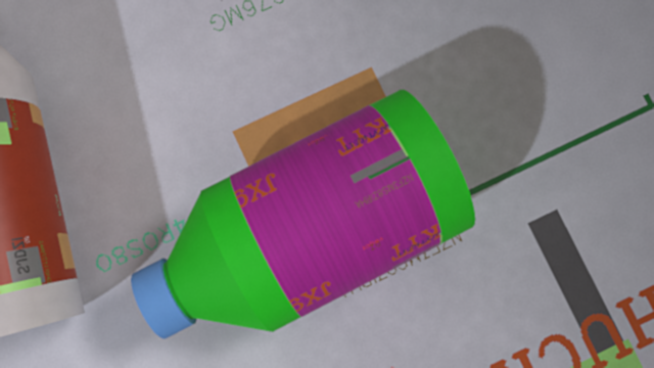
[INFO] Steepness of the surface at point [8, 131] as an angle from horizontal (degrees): 58 degrees
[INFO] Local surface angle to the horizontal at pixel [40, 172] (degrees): 80 degrees
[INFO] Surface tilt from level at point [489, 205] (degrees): 0 degrees
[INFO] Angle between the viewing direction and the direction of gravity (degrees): 5 degrees
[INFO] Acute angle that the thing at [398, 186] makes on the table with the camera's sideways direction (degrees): 27 degrees
